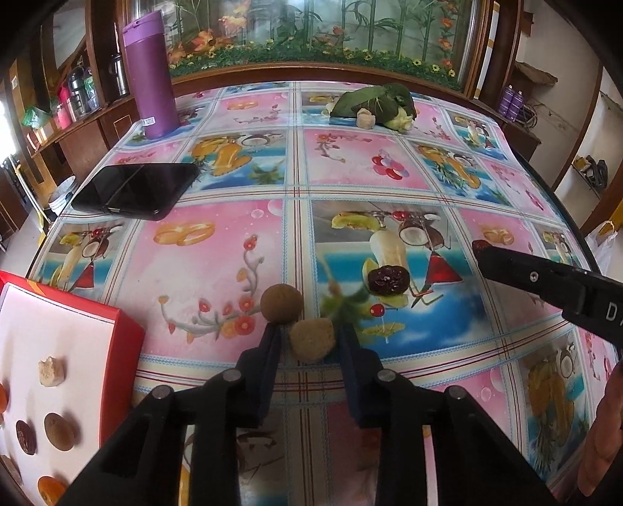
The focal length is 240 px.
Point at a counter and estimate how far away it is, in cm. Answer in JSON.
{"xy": [363, 163], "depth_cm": 23.0}
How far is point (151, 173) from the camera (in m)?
0.20
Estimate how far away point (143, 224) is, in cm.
17.2
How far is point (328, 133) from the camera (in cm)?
27.0
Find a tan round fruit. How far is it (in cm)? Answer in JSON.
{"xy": [313, 340], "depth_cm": 11.4}
